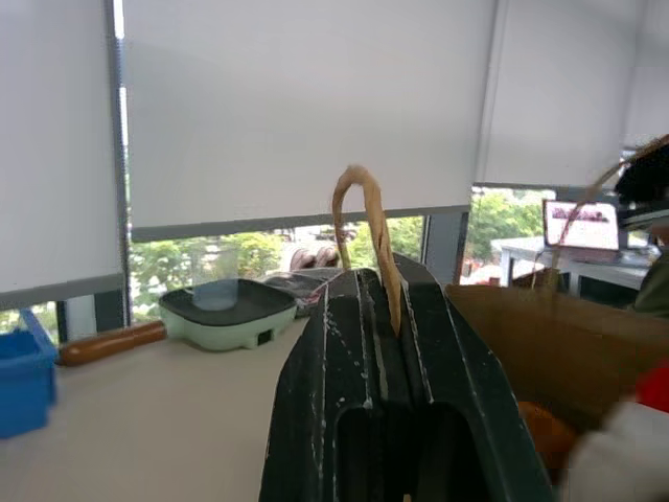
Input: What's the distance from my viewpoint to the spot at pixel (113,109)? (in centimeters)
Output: The spot at pixel (113,109) sits about 67.3cm away.
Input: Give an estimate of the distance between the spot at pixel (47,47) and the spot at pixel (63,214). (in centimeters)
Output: I get 24.2cm.
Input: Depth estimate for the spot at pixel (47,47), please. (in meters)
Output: Close to 0.586m.
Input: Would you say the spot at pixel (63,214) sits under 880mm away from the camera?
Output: yes
